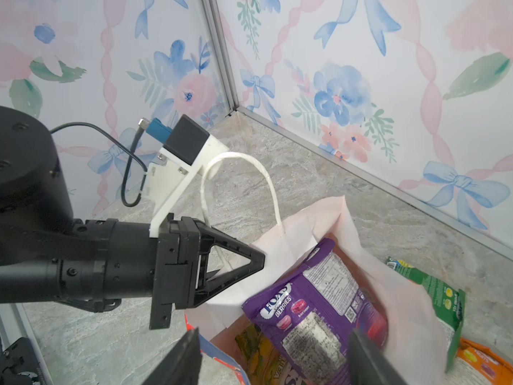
TCP to the orange packet @ (483, 378) along tool axis ... 5.7 inches
TCP centering move for the orange packet @ (483, 378) ... right 12.3 inches, then down 11.2 inches
hand lateral shift for the purple packet @ (308, 311) ... right 1.6 inches
end effector to the purple packet @ (308, 311) axial ... 5.0 inches
